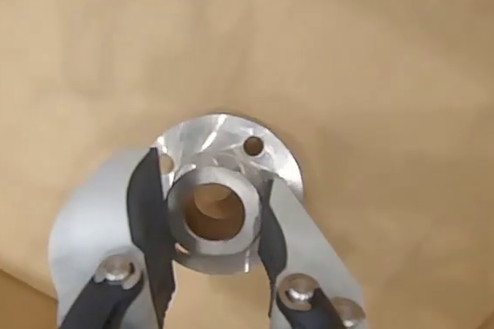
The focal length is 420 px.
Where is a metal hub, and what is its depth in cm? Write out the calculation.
Position in the image: (216, 159)
Edges: (219, 114), (248, 268)
Apparent span = sqrt((248 - 219)^2 + (268 - 114)^2) = 157 px
True span: about 5.4 cm
Distance = focal length * true span / apparent span = 420 * 5.4 / 157 = 14.4 cm
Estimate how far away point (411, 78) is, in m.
0.13
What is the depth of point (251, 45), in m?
0.14
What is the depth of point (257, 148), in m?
0.15
